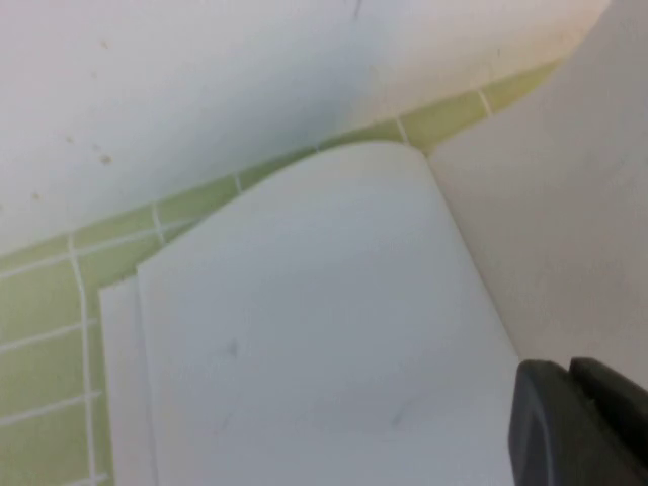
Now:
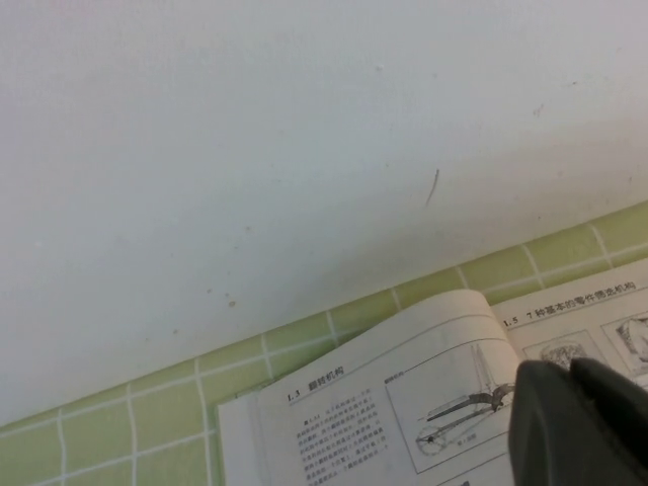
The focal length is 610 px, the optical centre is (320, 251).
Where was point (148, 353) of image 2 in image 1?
[4, 227]
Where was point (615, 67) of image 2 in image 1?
out of view
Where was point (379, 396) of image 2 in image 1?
[292, 272]
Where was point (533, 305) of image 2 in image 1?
[482, 161]
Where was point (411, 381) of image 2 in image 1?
[331, 252]
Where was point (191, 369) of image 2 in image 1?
[67, 246]
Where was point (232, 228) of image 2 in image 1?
[77, 42]
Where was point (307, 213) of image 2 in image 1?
[185, 23]
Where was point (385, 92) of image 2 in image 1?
out of view
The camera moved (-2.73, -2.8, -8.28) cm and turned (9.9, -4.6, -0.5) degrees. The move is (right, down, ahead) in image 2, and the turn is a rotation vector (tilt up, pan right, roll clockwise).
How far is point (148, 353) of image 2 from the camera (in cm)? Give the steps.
Match in image 1: (4, 227)
Lens distortion: small
With the camera's turn undone = (4, 227) rotated by (-9.9, 4.6, 0.5) degrees = (61, 329)
Disparity in x = 61 − 148 = -87 px
Pixels from centre = 61 − 320 = -259 px
Depth = (focal length × move right − pixels from centre × move ahead) / disparity = (610 × (-2.73) − (-259) × (-8.28)) / (-87) = (-1665.3 − 2144.52) / (-87) = -3809.82 / (-87) = 43.8 cm
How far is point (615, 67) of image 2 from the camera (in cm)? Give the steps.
Match in image 1: out of view, so can't triangulate
Estimated depth ≈ 33.2 cm
